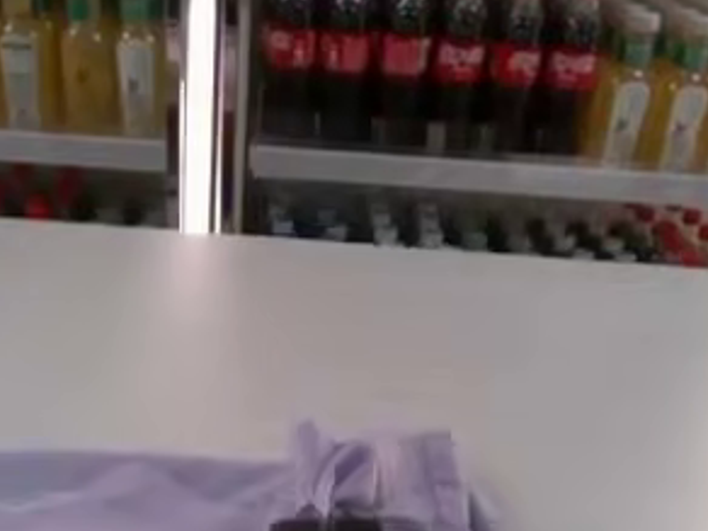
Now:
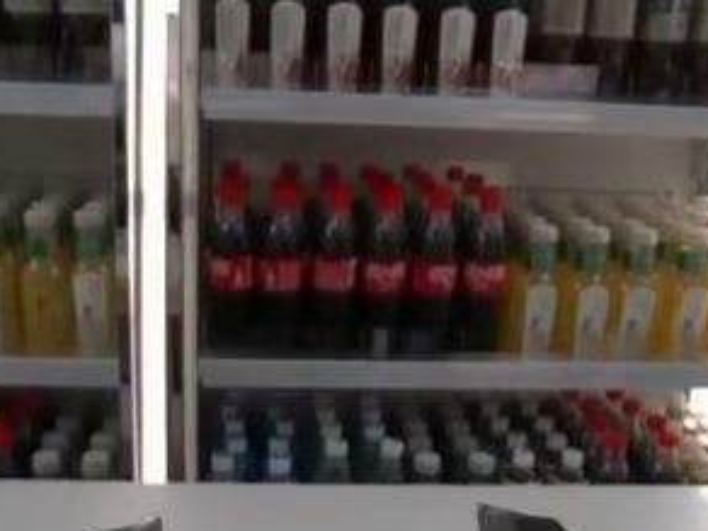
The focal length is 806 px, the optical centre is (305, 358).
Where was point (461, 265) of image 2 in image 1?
[546, 53]
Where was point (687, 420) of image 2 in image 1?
out of view
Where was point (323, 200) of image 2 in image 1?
out of view
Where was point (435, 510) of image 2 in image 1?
[524, 279]
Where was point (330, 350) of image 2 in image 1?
[393, 144]
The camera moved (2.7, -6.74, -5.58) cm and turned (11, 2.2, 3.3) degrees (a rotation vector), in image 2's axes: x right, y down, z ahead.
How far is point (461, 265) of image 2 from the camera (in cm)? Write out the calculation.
In image 1: (546, 53)
Lens distortion: small
Corrected for the turn = (546, 53) rotated by (-11, -2.2, -3.3) degrees = (489, 210)
Parallax in y = 210 - 265 = -55 px
Pixels from centre = 210 - 358 = -148 px
Depth = (focal length * move down - pixels from centre * move ahead) / parallax = (806 * (-6.74) - (-148) * (-5.58)) / (-55) = (-5432.44 - 825.84) / (-55) = -6258.28 / (-55) = 113.8 cm
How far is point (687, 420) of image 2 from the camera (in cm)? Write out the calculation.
In image 1: out of view, so can't triangulate
Estimated depth ≈ 135.5 cm
